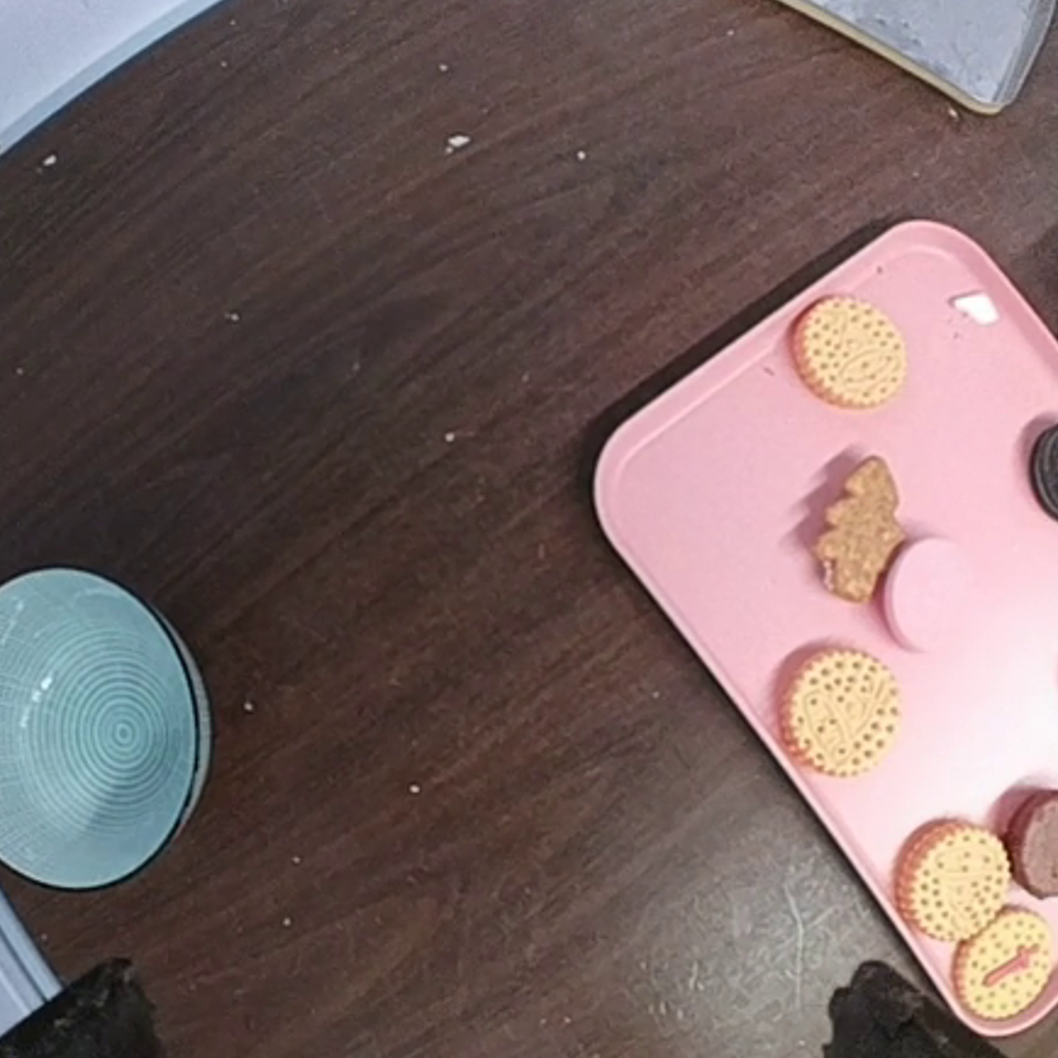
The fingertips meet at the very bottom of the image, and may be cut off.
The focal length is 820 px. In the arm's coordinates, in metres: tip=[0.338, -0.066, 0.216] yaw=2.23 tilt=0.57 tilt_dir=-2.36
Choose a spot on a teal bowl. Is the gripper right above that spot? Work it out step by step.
Teal bowl: pixel (69, 693)
Where the gripper would land: (534, 814)
Error right in the picture ~ -0.175 m
Error up in the picture ~ 0.041 m
Picture right, in the arm's axes = (cos(yaw), sin(yaw)) = (cos(2.23), sin(2.23)) = (-0.612, 0.790)
Picture up, in the arm's axes = (-sin(yaw), cos(yaw)) = (-0.790, -0.612)
Move = error right * picture right + error up * picture up = -0.175 * (-0.612, 0.790) + 0.041 * (-0.790, -0.612) = (0.075, -0.163) m
New position = tip + move = (0.338, -0.066) + (0.075, -0.163) = (0.413, -0.229) m
Length of the move = sqrt(0.075**2 + (-0.163)**2) = 0.179 m
Lined up (within 0.02 m)? 0.179 >= 0.02, so no
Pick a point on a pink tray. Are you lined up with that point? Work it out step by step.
Pink tray: pixel (715, 486)
Where the gripper would land: (534, 814)
Error right in the picture ~ 0.069 m
Error up in the picture ~ 0.123 m
Picture right, in the arm's axes = (cos(yaw), sin(yaw)) = (cos(2.23), sin(2.23)) = (-0.612, 0.790)
Picture up, in the arm's axes = (-sin(yaw), cos(yaw)) = (-0.790, -0.612)
Move = error right * picture right + error up * picture up = 0.069 * (-0.612, 0.790) + 0.123 * (-0.790, -0.612) = (-0.139, -0.021) m
New position = tip + move = (0.338, -0.066) + (-0.139, -0.021) = (0.199, -0.087) m
Length of the move = sqrt((-0.139)**2 + (-0.021)**2) = 0.141 m
Lined up (within 0.02 m)? 0.141 >= 0.02, so no
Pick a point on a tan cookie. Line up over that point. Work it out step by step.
Tan cookie: pixel (849, 352)
Where the gripper would land: (534, 814)
Error right in the picture ~ 0.126 m
Error up in the picture ~ 0.177 m
Picture right, in the arm's axes = (cos(yaw), sin(yaw)) = (cos(2.23), sin(2.23)) = (-0.612, 0.790)
Picture up, in the arm's axes = (-sin(yaw), cos(yaw)) = (-0.790, -0.612)
Move = error right * picture right + error up * picture up = 0.126 * (-0.612, 0.790) + 0.177 * (-0.790, -0.612) = (-0.217, -0.009) m
New position = tip + move = (0.338, -0.066) + (-0.217, -0.009) = (0.121, -0.075) m
Length of the move = sqrt((-0.217)**2 + (-0.009)**2) = 0.217 m
Already lined up (within 0.02 m)? 0.217 >= 0.02, so no
